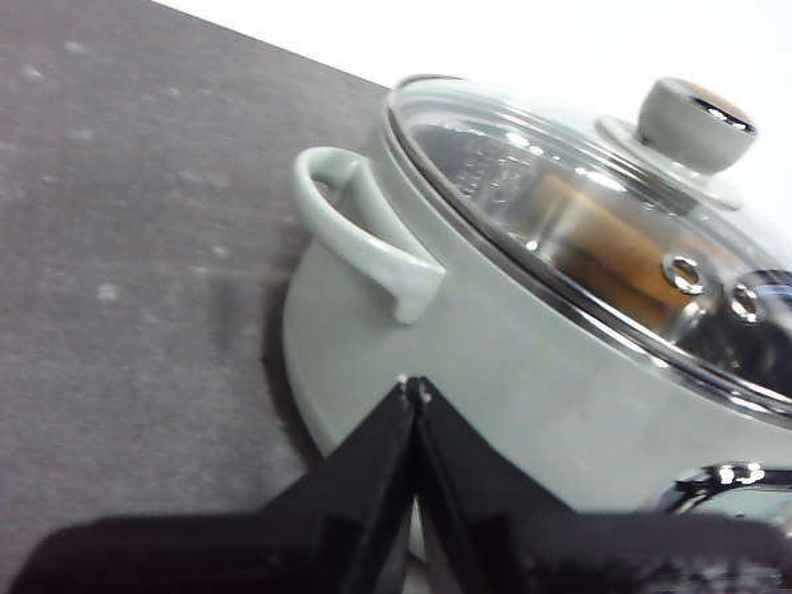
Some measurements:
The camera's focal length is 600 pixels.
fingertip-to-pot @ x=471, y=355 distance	2.5 inches.
